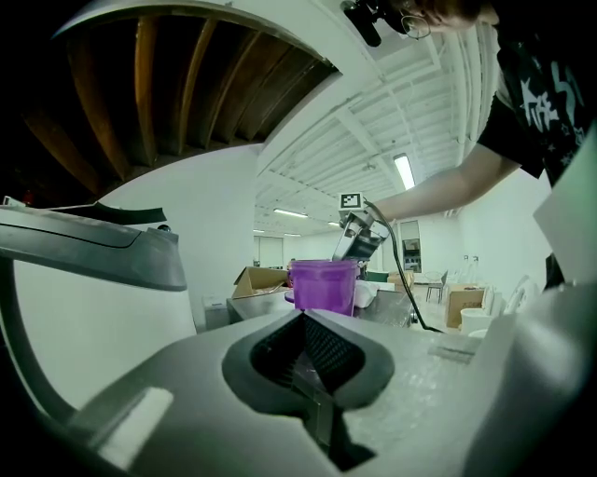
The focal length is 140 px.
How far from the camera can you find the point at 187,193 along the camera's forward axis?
1.091 meters

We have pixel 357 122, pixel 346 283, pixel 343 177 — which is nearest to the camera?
pixel 346 283

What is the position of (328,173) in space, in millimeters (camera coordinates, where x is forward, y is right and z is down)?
(2583, 572, -1305)

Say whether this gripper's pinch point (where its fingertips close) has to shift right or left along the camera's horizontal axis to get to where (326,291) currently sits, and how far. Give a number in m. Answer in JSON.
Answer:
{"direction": "right", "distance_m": 0.043}

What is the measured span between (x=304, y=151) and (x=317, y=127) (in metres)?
0.751

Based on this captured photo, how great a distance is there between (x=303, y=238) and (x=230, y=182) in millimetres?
4096

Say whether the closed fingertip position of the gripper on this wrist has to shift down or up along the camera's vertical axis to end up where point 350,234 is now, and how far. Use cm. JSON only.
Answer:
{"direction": "up", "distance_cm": 6.7}

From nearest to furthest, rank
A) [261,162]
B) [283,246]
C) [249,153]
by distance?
1. [249,153]
2. [261,162]
3. [283,246]

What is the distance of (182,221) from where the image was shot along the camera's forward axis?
1060 mm

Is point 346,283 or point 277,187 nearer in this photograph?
point 346,283

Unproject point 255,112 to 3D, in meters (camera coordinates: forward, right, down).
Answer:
(1.054, -0.435, -1.250)

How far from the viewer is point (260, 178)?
8.188 feet

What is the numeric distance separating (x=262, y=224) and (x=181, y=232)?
142.63 inches

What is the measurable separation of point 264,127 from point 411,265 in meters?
5.741

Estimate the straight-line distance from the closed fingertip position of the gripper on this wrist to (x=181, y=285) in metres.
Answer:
0.240

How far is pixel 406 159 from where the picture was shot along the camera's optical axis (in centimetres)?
143.4

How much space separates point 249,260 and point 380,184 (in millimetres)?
3144

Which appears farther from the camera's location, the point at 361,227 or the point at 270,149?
the point at 270,149

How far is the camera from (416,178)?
2.310 m

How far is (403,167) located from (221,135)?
2340 mm

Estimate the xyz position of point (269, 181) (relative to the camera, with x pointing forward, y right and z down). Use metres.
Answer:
(2.594, -0.599, -1.151)

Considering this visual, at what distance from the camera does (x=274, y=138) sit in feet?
4.580

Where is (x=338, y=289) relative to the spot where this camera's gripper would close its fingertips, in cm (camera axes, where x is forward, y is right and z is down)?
(15.5, 6.8, 4.5)

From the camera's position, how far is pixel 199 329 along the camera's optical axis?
3.530 ft

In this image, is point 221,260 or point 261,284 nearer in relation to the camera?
point 261,284

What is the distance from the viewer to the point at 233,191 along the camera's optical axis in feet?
4.725

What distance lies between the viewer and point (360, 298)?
408mm
